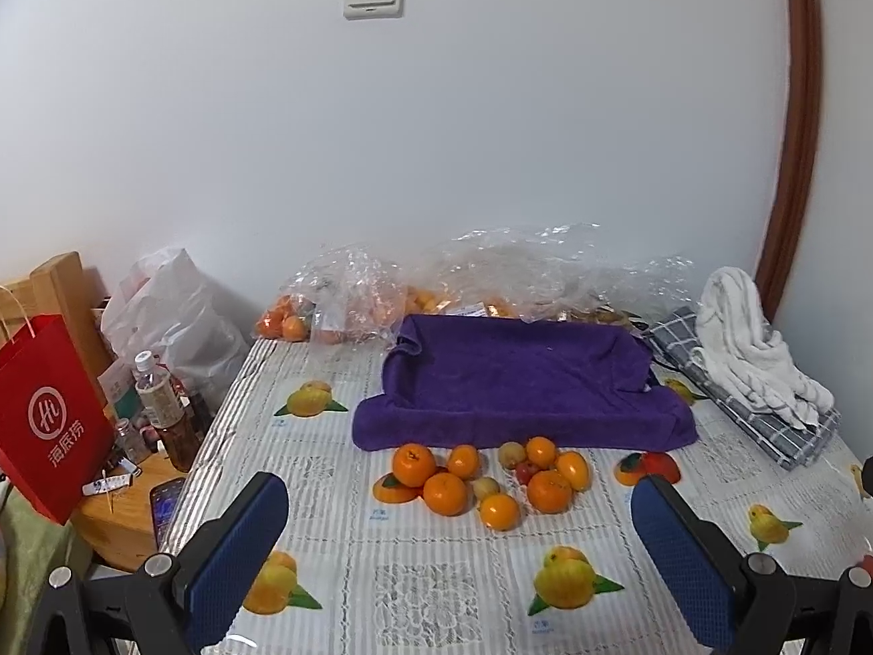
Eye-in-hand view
Operator: Does the orange at <413, 463> have a width smaller than 10 centimeters? Answer in JSON.
Robot: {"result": true}
Operator: Imagine sliding the purple cloth at <484, 381> to where the orange at <413, 463> is: how far left/right, up/down and forward/back does it go, by the camera's axes? Answer in centimeters. Use signs: + is right and up and forward. Answer in JSON.
Robot: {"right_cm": -7.2, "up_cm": -6.7, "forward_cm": -14.6}
